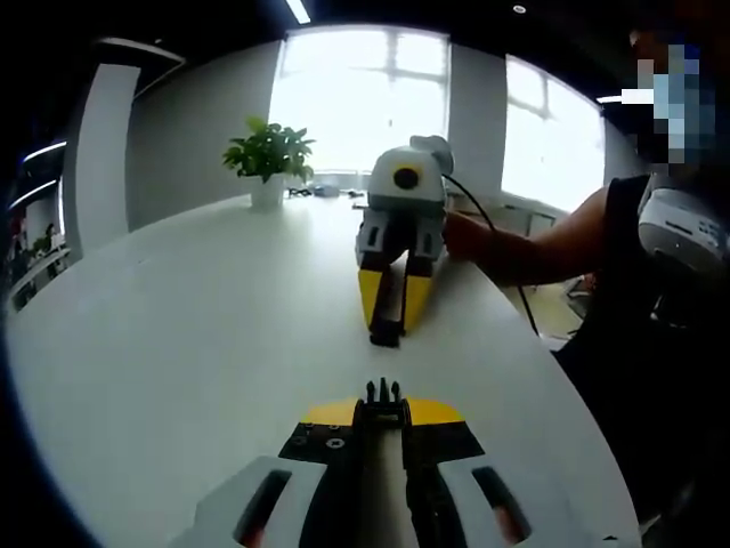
the black plastic buckle at pixel (382, 393) depth estimate - 14 centimetres.
the potted plant at pixel (270, 156) depth - 71 centimetres.
nearer item, pixel (226, 184) vs pixel (193, 256) - Pixel (193, 256).
viewer distance to pixel (342, 273) - 30 centimetres.
